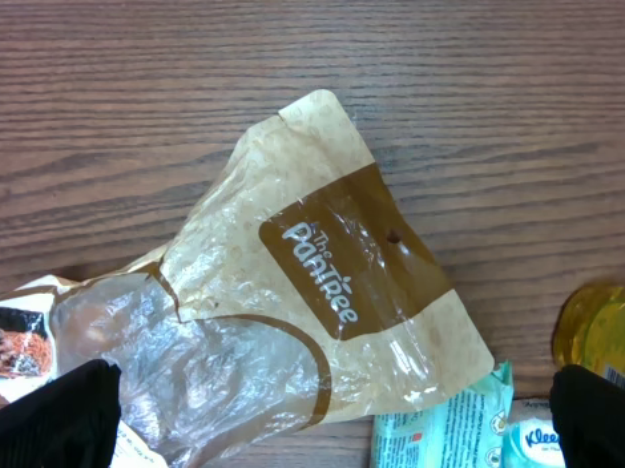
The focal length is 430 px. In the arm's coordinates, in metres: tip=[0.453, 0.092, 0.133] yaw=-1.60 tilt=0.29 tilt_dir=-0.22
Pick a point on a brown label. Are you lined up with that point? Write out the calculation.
Brown label: pixel (347, 250)
Where the gripper would land: (333, 272)
Error right in the picture ≈ 0.006 m
Error up in the picture ≈ 0.010 m
Picture right, in the arm's axes = (cos(yaw), sin(yaw)) = (cos(-1.60), sin(-1.60)) = (-0.029, -1.000)
Picture up, in the arm's axes = (-sin(yaw), cos(yaw)) = (1.000, -0.029)
Move = error right · picture right + error up · picture up = 0.006 · (-0.029, -1.000) + 0.010 · (1.000, -0.029) = (0.010, -0.006) m
Target = tip + move = (0.453, 0.092) + (0.010, -0.006) = (0.463, 0.086) m
Length of the move = √(0.010² + (-0.006)²) = 0.012 m
Lined up (within 0.02 m)? 0.012 < 0.02, so yes
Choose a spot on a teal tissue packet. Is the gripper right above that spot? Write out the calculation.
Teal tissue packet: pixel (443, 436)
Where the gripper would land: (333, 272)
Error right in the picture ≈ 0.056 m
Error up in the picture ≈ -0.088 m
Picture right, in the arm's axes = (cos(yaw), sin(yaw)) = (cos(-1.60), sin(-1.60)) = (-0.029, -1.000)
Picture up, in the arm's axes = (-sin(yaw), cos(yaw)) = (1.000, -0.029)
Move = error right · picture right + error up · picture up = 0.056 · (-0.029, -1.000) + (-0.088) · (1.000, -0.029) = (-0.090, -0.053) m
Target = tip + move = (0.453, 0.092) + (-0.090, -0.053) = (0.363, 0.039) m
Length of the move = √((-0.090)² + (-0.053)²) = 0.104 m
Lined up (within 0.02 m)? 0.104 ≥ 0.02, so no
